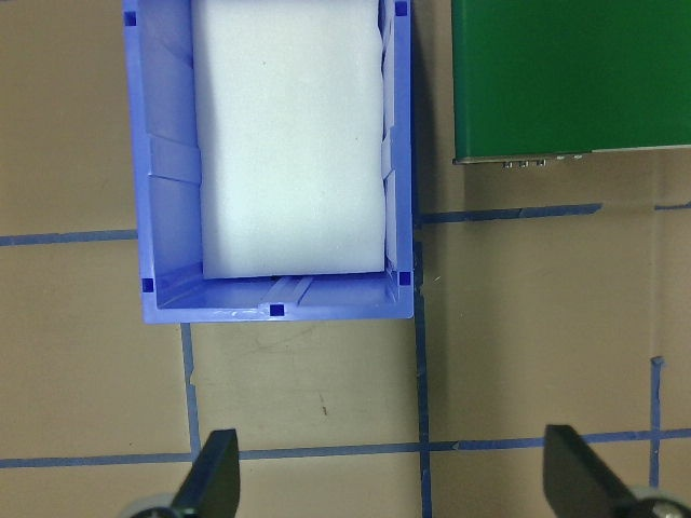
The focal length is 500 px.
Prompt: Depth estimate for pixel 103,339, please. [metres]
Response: Close to 0.522 m.

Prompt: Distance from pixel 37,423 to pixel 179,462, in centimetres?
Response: 15.9 cm or so.

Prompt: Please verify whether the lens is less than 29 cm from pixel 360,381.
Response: no

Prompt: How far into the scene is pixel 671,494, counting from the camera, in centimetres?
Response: 51.6 cm, roughly.

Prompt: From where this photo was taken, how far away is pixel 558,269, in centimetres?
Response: Maybe 49.6 cm.

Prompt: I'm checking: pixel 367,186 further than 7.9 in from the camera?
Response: yes

